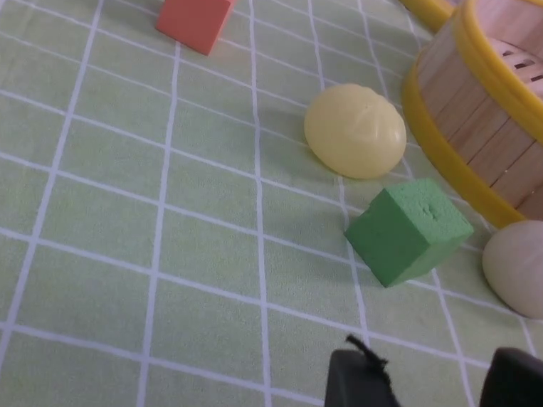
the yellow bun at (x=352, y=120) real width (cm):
5.4
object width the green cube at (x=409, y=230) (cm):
4.8
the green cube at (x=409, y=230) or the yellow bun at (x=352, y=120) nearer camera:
green cube
